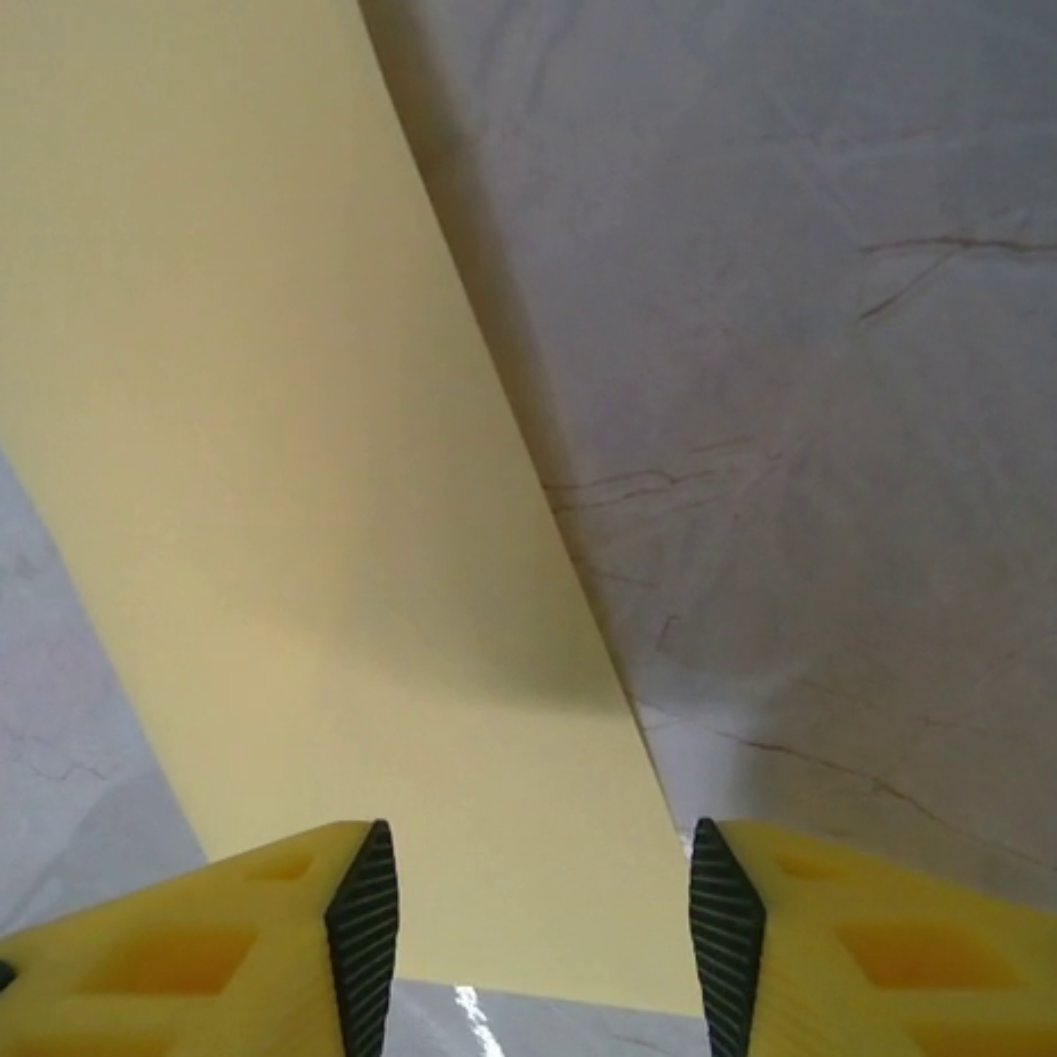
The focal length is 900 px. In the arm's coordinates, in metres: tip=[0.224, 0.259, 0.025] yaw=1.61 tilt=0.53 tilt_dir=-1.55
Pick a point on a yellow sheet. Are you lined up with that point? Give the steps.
Yellow sheet: pixel (146, 189)
Going straight down, the gripper lands at: (611, 772)
Offset right in the image ≈ -0.062 m
Offset up in the image ≈ 0.063 m
Image right, in the arm's axes = (cos(yaw), sin(yaw)) = (cos(1.61), sin(1.61)) = (-0.039, 0.999)
Image up, in the arm's axes = (-sin(yaw), cos(yaw)) = (-0.999, -0.039)
Move = offset right × image right + offset up × image up = -0.062 × (-0.039, 0.999) + 0.063 × (-0.999, -0.039) = (-0.061, -0.064) m
Target = tip + move = (0.224, 0.259) + (-0.061, -0.064) = (0.163, 0.195) m
Distance to move = √((-0.061)² + (-0.064)²) = 0.088 m
Lined up (within 0.02 m)? 0.088 ≥ 0.02, so no
